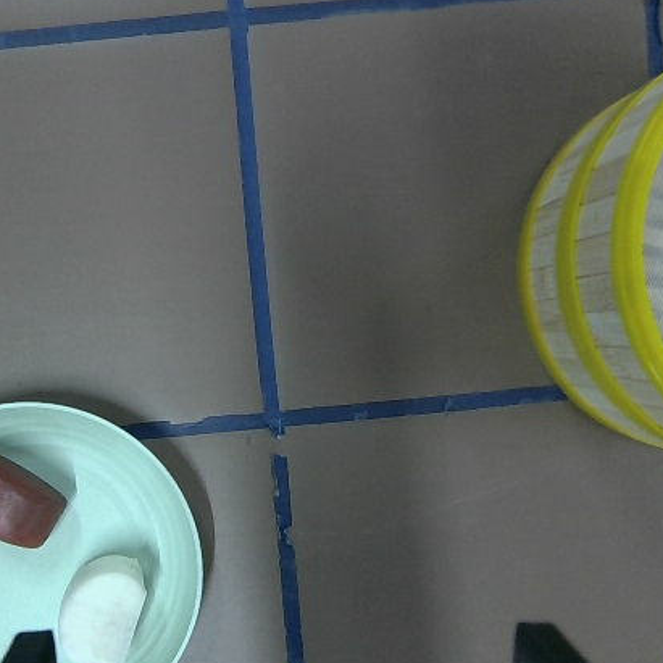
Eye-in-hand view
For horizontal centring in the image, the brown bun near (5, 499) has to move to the right.
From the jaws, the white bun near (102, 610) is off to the left as seen in the photo.
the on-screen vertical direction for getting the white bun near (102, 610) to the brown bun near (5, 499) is up
